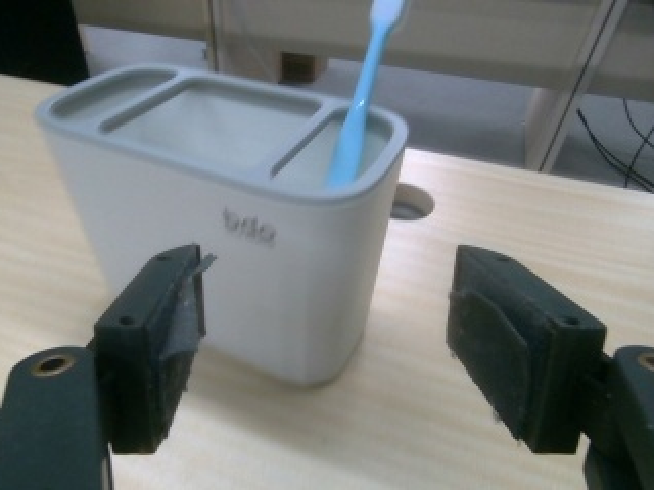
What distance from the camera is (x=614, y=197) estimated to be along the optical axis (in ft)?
1.20

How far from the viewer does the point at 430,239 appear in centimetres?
30.7

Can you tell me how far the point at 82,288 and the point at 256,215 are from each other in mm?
164

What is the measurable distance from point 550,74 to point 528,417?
5.077ft

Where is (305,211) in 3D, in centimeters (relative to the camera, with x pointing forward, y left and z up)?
(14.0, 0.7, 1.1)

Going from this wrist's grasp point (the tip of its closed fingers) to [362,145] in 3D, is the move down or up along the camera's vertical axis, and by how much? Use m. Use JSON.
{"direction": "up", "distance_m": 0.048}

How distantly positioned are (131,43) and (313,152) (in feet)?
9.00

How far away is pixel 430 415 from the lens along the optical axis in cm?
20.9

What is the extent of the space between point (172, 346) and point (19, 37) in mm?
1484

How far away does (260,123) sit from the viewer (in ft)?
0.71

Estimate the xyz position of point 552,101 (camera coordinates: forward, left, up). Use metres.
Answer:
(1.529, -0.740, 0.476)

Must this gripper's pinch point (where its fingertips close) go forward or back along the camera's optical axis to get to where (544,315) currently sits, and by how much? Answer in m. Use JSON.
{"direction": "back", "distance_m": 0.040}

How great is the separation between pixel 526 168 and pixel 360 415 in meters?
1.68

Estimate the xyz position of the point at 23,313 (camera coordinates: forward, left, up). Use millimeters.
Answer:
(234, 170, -39)

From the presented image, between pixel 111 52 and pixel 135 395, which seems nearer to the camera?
pixel 135 395

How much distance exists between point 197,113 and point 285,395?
147mm

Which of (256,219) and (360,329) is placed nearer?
(256,219)

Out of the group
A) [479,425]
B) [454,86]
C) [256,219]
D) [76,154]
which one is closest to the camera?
[256,219]

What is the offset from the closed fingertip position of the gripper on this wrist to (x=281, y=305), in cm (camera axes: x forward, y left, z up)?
(6.2, 1.7, -1.7)

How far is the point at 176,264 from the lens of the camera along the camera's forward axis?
8.8cm

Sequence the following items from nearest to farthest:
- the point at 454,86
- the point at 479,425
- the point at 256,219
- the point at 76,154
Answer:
the point at 256,219, the point at 76,154, the point at 479,425, the point at 454,86

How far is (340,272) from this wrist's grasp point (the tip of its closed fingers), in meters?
0.05

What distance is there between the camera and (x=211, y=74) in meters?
0.21

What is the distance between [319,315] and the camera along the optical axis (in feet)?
0.58

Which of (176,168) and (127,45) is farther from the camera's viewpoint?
(127,45)

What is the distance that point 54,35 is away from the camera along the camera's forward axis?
111.9 cm

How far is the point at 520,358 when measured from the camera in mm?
76
